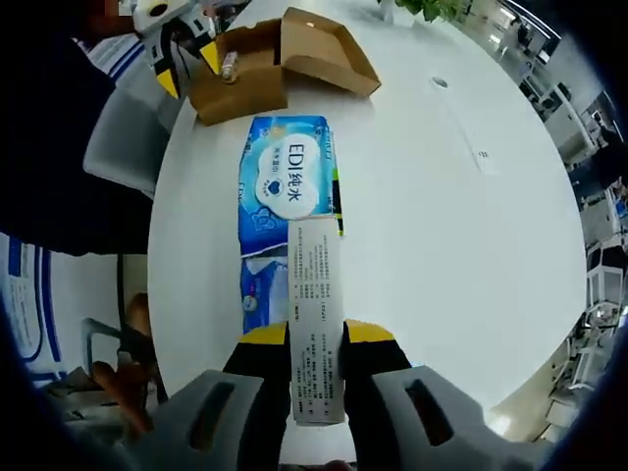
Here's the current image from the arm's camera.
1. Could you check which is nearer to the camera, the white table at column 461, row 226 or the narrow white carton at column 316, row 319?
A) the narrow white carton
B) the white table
A) the narrow white carton
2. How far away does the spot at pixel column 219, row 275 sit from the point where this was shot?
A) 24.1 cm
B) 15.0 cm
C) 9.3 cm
A) 24.1 cm
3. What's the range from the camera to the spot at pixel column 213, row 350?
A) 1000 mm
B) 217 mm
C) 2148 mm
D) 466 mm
B) 217 mm
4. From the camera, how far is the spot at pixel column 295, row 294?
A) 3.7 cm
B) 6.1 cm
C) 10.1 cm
C) 10.1 cm
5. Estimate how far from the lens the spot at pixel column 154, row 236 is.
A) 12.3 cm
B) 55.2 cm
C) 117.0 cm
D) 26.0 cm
D) 26.0 cm
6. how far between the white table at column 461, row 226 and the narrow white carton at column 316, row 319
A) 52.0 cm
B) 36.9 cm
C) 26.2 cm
C) 26.2 cm
